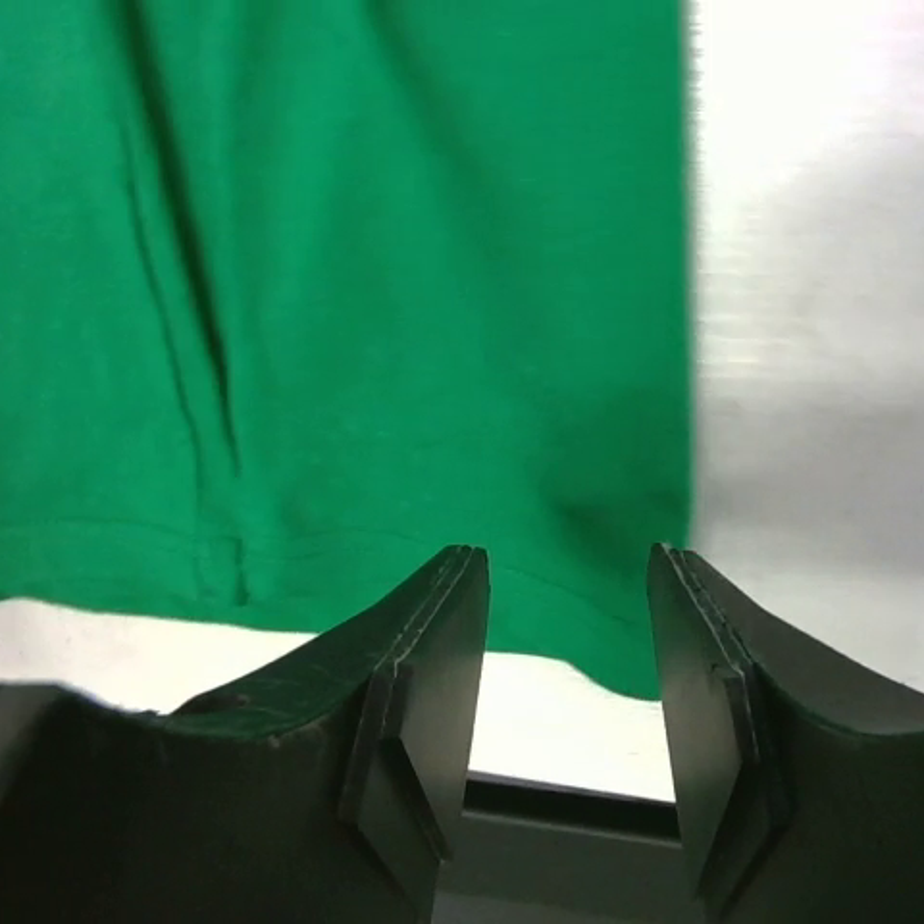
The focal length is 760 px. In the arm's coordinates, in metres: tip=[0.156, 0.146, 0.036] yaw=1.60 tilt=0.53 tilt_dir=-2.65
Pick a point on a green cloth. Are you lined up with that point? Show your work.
Green cloth: at (343, 289)
Spot straight below the gripper: (596, 480)
Gap right in the picture ≈ -0.061 m
Gap up in the picture ≈ 0.044 m
Picture right, in the arm's axes = (cos(yaw), sin(yaw)) = (cos(1.60), sin(1.60)) = (-0.029, 1.000)
Picture up, in the arm's axes = (-sin(yaw), cos(yaw)) = (-1.000, -0.029)
Move = gap right × picture right + gap up × picture up = -0.061 × (-0.029, 1.000) + 0.044 × (-1.000, -0.029) = (-0.042, -0.062) m
Goal = tip + move = (0.156, 0.146) + (-0.042, -0.062) = (0.114, 0.084) m
Length of the move = √((-0.042)² + (-0.062)²) = 0.075 m
Lined up (within 0.02 m)? 0.075 ≥ 0.02, so no
